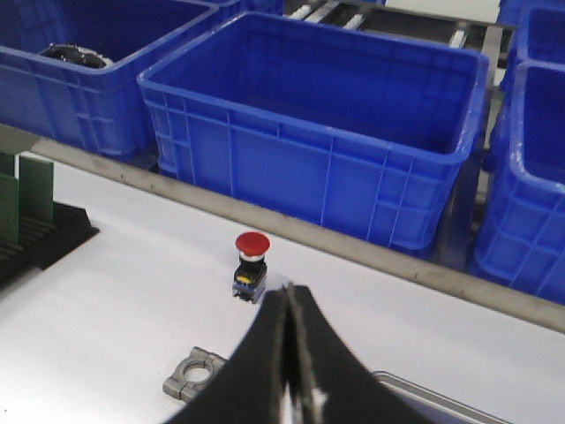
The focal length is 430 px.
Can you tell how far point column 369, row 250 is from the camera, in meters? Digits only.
0.569
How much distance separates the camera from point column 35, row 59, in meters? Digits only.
0.617
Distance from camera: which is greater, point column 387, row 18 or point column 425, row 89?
point column 387, row 18
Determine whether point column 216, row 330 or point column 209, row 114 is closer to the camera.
point column 216, row 330
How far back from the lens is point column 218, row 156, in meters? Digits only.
0.598
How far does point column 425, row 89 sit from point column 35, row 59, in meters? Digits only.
0.599
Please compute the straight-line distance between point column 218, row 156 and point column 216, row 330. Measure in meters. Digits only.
0.238
